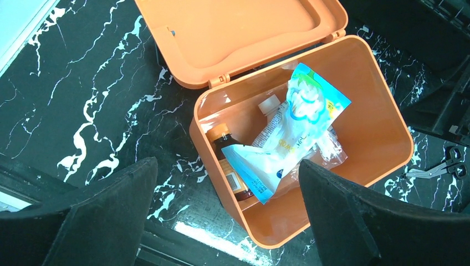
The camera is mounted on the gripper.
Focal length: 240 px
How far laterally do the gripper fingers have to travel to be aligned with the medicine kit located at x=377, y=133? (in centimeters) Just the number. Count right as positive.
18.9
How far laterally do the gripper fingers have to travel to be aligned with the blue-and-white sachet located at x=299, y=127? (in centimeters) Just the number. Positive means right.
8.0
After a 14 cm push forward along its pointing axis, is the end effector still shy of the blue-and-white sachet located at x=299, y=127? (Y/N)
N
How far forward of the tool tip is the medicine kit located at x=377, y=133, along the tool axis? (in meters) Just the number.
0.114
